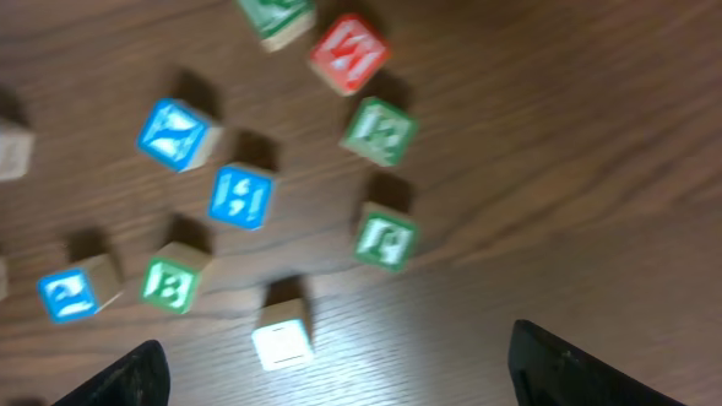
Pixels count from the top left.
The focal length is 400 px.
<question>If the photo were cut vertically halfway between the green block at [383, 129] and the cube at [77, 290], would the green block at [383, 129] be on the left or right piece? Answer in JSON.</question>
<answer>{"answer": "right"}</answer>
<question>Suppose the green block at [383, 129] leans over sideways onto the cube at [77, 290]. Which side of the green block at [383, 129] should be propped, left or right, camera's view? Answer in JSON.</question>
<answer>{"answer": "left"}</answer>
